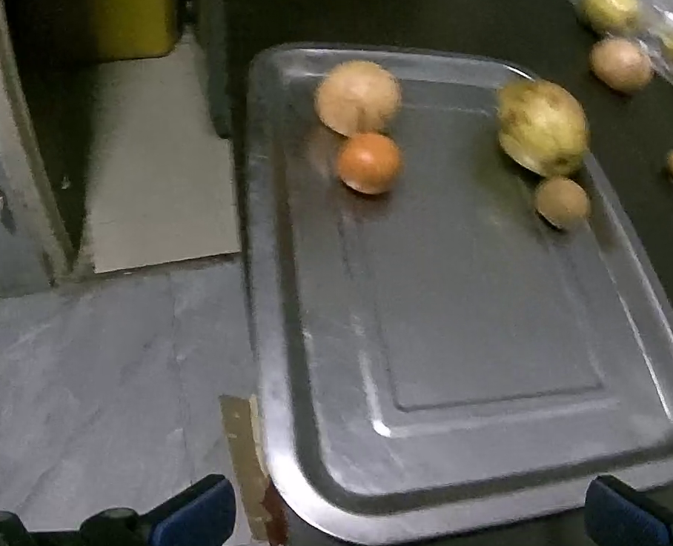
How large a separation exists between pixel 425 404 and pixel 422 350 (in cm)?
2.6

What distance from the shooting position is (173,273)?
117.6 centimetres

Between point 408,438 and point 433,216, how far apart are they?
125 millimetres

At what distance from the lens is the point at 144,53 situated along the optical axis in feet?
5.320

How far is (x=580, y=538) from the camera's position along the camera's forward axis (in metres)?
0.188

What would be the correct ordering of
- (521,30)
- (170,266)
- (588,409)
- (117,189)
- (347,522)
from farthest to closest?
(117,189) > (170,266) > (521,30) > (588,409) > (347,522)

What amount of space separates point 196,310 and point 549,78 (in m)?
0.887

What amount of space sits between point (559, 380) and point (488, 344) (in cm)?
3.7

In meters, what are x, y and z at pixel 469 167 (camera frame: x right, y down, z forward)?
(0.077, -0.064, 0.317)

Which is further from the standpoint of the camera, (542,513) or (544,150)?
(544,150)

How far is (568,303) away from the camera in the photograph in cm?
26.2

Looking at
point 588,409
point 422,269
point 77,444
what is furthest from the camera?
point 77,444

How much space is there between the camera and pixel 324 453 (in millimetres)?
202

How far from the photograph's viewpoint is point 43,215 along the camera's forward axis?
96.4cm

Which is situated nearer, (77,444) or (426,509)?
(426,509)

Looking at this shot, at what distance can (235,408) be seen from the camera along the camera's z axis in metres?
0.700

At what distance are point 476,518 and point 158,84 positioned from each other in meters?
1.658

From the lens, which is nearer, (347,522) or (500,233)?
(347,522)

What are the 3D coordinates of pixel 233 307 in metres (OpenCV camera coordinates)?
(-0.214, 0.069, 1.133)

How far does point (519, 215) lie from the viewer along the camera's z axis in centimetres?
29.6

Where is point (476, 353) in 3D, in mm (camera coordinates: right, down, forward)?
(63, 35, 238)

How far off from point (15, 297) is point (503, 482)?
3.957 feet

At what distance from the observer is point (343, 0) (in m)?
0.435
